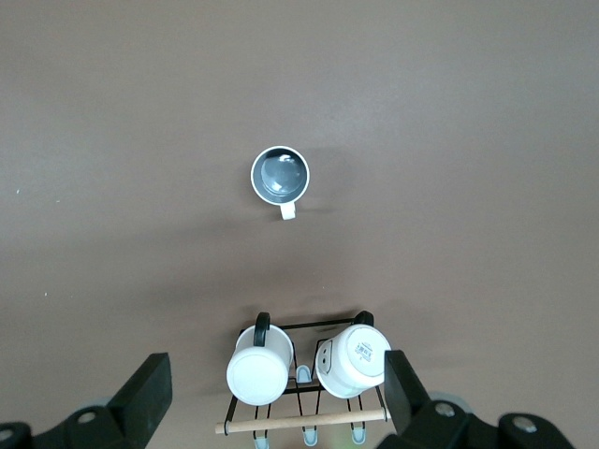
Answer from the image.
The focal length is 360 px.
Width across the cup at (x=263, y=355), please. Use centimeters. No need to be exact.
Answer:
My estimate is 8 centimeters.
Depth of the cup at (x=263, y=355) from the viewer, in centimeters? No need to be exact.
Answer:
That's 49 centimeters.
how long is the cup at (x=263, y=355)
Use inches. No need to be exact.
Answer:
About 5 inches, I think.
